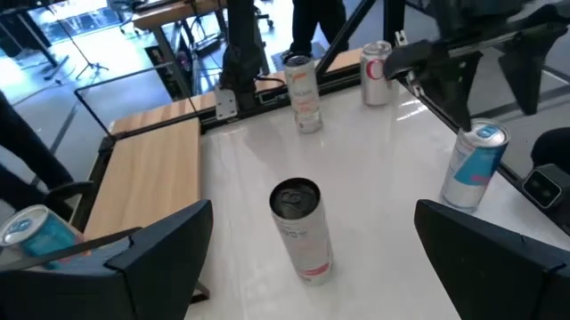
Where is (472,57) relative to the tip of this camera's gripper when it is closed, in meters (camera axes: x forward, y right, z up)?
(0.179, 0.176, 0.125)

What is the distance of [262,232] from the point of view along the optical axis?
46.6cm

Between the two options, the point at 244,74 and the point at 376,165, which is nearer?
the point at 376,165

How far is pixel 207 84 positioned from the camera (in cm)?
248.8

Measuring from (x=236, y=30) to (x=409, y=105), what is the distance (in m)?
0.392

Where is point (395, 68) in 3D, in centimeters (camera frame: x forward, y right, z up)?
(29.8, 11.2, 9.8)

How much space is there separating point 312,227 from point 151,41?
2.657m

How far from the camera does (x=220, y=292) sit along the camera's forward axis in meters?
0.406

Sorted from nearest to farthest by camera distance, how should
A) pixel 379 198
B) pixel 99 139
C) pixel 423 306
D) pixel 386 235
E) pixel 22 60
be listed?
pixel 423 306, pixel 386 235, pixel 379 198, pixel 99 139, pixel 22 60

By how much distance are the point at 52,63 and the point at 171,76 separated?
247.9cm

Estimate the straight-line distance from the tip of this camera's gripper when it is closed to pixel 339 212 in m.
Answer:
0.369

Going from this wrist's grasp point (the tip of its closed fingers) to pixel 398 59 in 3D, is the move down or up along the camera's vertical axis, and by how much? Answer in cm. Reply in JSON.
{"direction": "up", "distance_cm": 12.4}

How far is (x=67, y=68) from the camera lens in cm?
372.8

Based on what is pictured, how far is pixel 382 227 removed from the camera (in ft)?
1.423

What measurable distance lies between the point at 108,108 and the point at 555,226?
324.5 centimetres

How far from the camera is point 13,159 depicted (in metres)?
2.395

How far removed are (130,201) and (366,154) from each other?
43.9 centimetres

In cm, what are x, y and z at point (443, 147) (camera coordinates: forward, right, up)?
(52.0, 28.4, 2.8)

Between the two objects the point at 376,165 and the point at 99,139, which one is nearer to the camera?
the point at 376,165

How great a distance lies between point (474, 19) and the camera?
0.891 feet

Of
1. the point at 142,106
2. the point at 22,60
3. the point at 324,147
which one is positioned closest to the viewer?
the point at 324,147

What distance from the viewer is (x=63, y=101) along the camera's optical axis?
305.6 centimetres

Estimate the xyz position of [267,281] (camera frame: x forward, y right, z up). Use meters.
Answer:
(0.407, -0.028, -0.169)

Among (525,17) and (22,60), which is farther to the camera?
(22,60)

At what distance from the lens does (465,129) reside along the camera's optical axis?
0.979 feet

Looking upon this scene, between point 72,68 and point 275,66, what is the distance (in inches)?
114.57

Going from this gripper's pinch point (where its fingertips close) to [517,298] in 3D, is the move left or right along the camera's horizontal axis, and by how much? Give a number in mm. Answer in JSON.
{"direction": "right", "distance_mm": 43}
